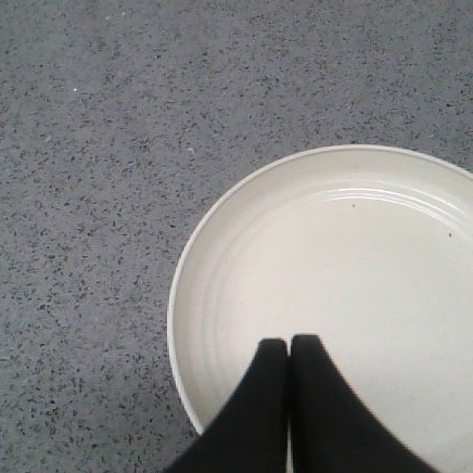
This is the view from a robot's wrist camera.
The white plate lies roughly 0.182m from the fingertips.
